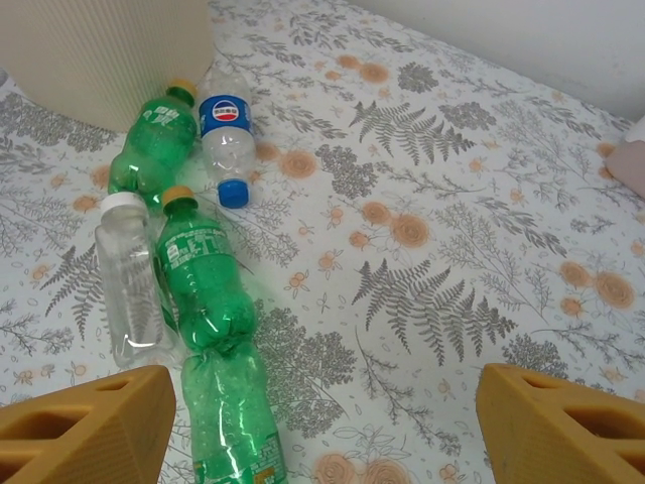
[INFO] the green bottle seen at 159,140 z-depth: 39.2 cm
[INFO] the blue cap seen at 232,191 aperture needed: 3.0 cm
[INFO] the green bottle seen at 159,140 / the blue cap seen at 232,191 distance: 8.7 cm
